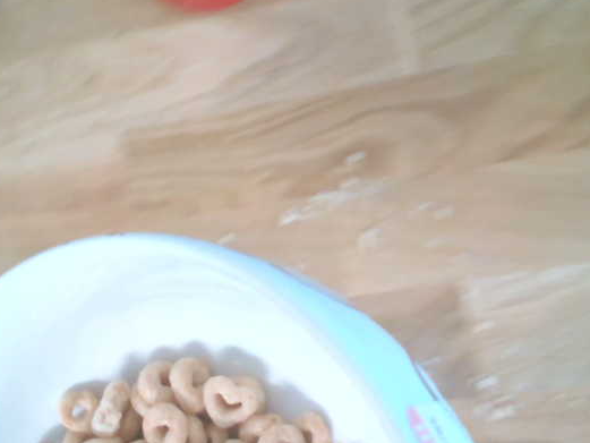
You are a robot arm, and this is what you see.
The range from the camera to the spot at (265, 11) is 13 inches.
The camera is separated from the spot at (322, 281) by 12 inches.
The segment joining the spot at (322, 281) and the spot at (26, 177) has a length of 6 inches.
Measured from the camera, the spot at (511, 349) is 11 inches away.
The spot at (515, 79) sits 12 inches from the camera.
